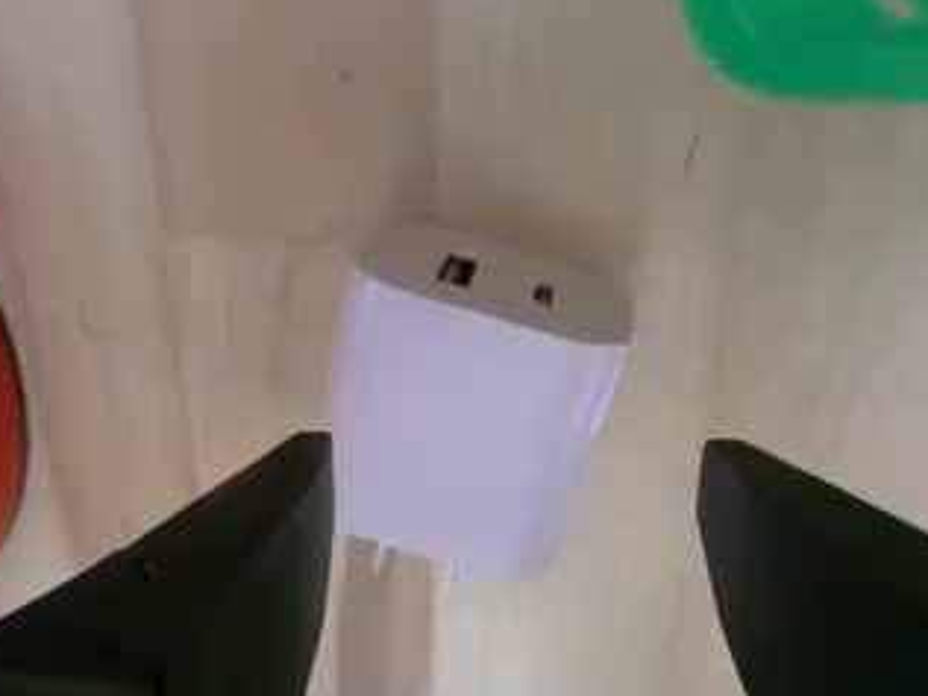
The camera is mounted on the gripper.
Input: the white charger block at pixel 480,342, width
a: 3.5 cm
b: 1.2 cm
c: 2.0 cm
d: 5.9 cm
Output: a
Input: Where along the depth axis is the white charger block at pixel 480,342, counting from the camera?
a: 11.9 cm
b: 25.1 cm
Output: a
